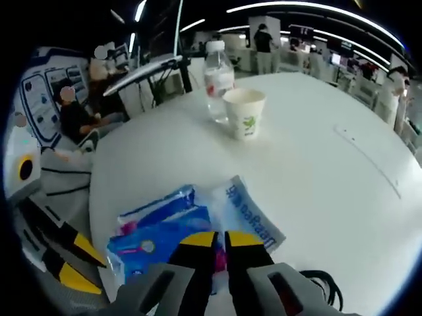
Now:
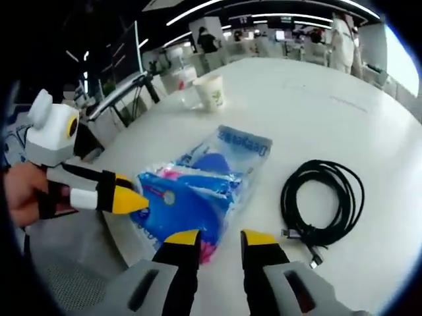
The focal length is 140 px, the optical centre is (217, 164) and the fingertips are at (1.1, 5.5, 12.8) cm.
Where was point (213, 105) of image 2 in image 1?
[242, 132]
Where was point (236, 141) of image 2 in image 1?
[245, 213]
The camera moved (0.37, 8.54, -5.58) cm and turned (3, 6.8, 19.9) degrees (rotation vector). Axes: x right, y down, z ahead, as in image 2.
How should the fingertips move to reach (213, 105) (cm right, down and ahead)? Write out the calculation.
In image 1: (242, 132)
Lens distortion: too large to triangulate
Depth by eye ~ 29.7 cm
Right of the camera ~ -0.7 cm
Down from the camera ~ -13.6 cm
From the fingertips = (right, down, depth) - fingertips = (-0.7, -13.6, 29.7) - (1.1, 5.5, 12.8) = (-1.8, -19.1, 16.9) cm
Would the fingertips close on that exact spot? no
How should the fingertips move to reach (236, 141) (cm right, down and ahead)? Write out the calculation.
In image 1: (245, 213)
Lens distortion: small
With the camera's turn undone = (245, 213) rotated by (-3, -6.8, -19.9) degrees = (245, 210)
Disparity in y = 210 - 141 = 69 px
Pixels from centre = 210 - 164 = 46 px
Depth = (focal length * move down - pixels from centre * move ahead) / disparity = (140 * 8.54 - 46 * (-5.58)) / 69 = (1195.6 - (-256.68)) / 69 = 1452.28 / 69 = 21.0 cm
Right of the camera = (x - centre x) * depth / focal length = (236 - 217) * 21.0 / 140 = 2.9 cm
Down from the camera = (y - centre y) * depth / focal length = (141 - 164) * 21.0 / 140 = -3.5 cm
From the fingertips = (right, down, depth) - fingertips = (2.9, -3.5, 21.0) - (1.1, 5.5, 12.8) = (1.8, -9.0, 8.2) cm
Would the fingertips close on that exact spot? no
